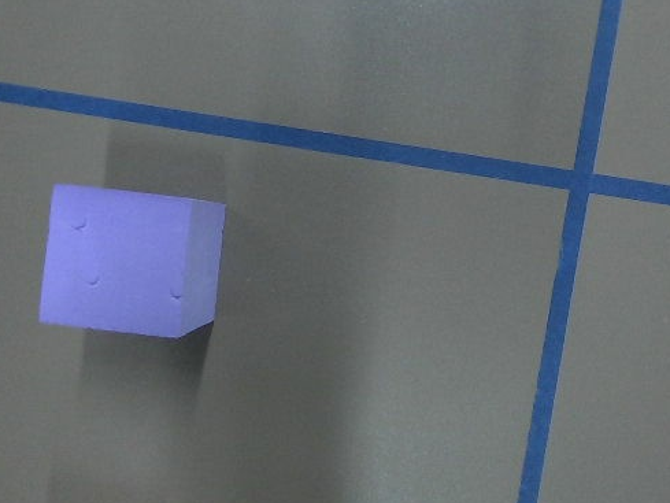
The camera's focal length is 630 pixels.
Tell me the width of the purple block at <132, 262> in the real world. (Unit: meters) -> Around 0.080 m across.
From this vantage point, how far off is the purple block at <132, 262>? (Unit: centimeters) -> About 27.2 cm from the camera.
